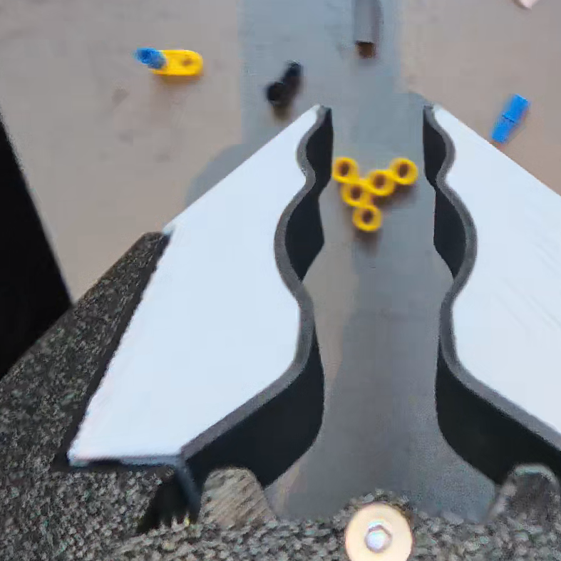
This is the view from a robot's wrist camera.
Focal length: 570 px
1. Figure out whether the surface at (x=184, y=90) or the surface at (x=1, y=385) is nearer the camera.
the surface at (x=1, y=385)
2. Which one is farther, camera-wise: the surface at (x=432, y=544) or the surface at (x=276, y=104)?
the surface at (x=276, y=104)
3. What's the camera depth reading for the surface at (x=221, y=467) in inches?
around 2.8 inches
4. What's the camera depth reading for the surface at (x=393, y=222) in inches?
around 7.0 inches
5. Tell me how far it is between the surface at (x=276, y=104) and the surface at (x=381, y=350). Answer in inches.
around 3.3 inches
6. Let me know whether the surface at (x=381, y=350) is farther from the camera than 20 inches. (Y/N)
N
